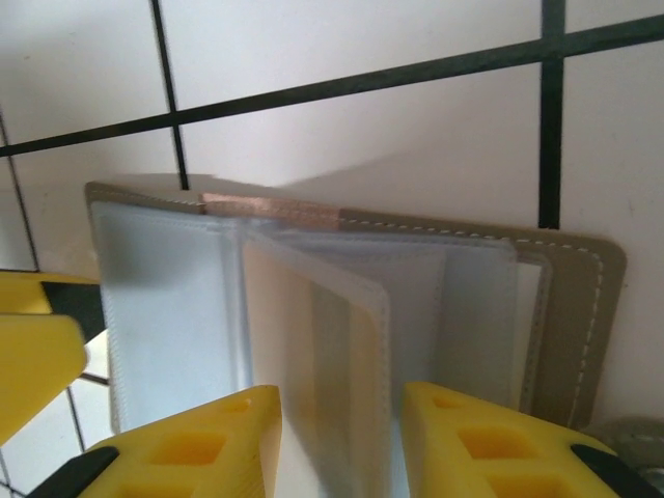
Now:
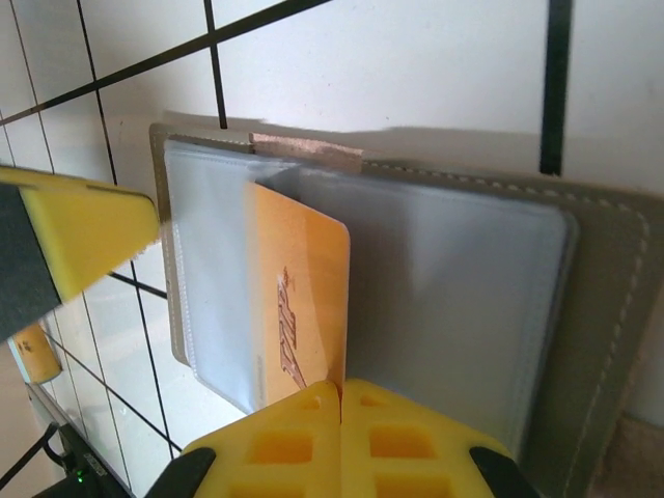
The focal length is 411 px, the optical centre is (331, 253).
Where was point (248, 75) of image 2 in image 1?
[219, 160]
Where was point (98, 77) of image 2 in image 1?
[10, 142]
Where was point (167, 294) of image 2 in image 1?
[108, 379]
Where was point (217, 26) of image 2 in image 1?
[179, 108]
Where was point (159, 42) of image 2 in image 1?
[101, 115]
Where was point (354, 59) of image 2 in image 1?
[344, 157]
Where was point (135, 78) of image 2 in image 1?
[66, 149]
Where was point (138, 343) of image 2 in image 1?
[65, 436]
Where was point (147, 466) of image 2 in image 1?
out of view
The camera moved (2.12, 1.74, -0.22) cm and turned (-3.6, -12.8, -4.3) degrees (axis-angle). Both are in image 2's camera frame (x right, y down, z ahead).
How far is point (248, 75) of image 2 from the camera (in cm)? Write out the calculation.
Match in image 1: (219, 160)
Lens distortion: small
With the camera's turn undone = (219, 160) rotated by (3.6, 12.8, 4.3) degrees = (320, 131)
Shift in x = 320 − 248 = 72 px
Pixels from centre = 320 − 331 = -11 px
Depth = (focal length × move right − pixels from centre × move ahead) / shift = (411 × 2.12 − (-11) × (-0.22)) / 72 = (871.32 − 2.42) / 72 = 868.9 / 72 = 12.1 cm
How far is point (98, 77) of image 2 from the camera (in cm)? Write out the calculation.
Match in image 1: (10, 142)
Lens distortion: small
With the camera's turn undone = (10, 142) rotated by (3.6, 12.8, 4.3) degrees = (142, 112)
Shift in x = 142 − 98 = 44 px
Pixels from centre = 142 − 331 = -189 px
Depth = (focal length × move right − pixels from centre × move ahead) / shift = (411 × 2.12 − (-189) × (-0.22)) / 44 = (871.32 − 41.58) / 44 = 829.74 / 44 = 18.9 cm
